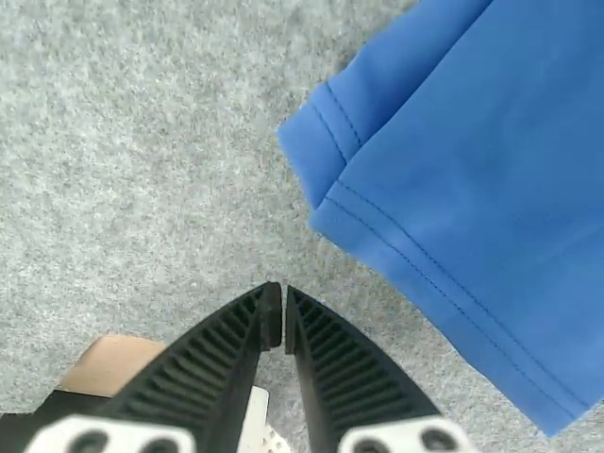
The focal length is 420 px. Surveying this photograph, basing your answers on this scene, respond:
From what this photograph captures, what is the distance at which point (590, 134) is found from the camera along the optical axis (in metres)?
0.148

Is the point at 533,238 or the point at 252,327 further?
the point at 533,238

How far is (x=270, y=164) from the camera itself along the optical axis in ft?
0.668

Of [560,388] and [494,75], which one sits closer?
[494,75]

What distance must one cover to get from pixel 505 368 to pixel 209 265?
147mm

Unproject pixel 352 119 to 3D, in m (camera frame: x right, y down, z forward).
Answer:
(0.014, -0.036, 0.142)

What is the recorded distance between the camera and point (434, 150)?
146mm

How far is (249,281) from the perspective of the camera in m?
0.229

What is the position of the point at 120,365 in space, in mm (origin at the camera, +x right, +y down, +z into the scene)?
(-116, 84, 260)

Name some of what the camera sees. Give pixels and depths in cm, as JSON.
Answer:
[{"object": "blue shirt", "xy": [472, 189], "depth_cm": 15.8}]

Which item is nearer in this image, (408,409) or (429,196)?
(408,409)

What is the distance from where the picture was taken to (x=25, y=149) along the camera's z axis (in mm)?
204

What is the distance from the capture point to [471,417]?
0.885 feet

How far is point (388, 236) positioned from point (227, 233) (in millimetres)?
99

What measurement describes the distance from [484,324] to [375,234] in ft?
0.194

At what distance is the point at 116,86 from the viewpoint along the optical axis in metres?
0.191

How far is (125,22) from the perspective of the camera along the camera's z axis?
0.588ft

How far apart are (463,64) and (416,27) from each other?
0.76 inches
